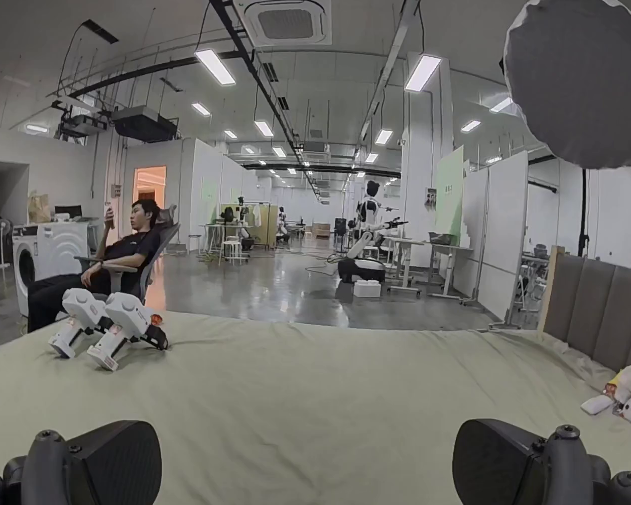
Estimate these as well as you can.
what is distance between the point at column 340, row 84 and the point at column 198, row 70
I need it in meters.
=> Approx. 3.285 meters
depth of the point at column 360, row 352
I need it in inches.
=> Approx. 30.9 inches
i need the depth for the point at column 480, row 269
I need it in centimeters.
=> Approx. 315.9 centimeters
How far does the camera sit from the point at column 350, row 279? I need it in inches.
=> Approx. 157.0 inches
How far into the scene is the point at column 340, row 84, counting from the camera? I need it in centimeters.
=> Approx. 611.1 centimeters
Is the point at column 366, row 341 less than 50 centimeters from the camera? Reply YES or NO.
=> NO
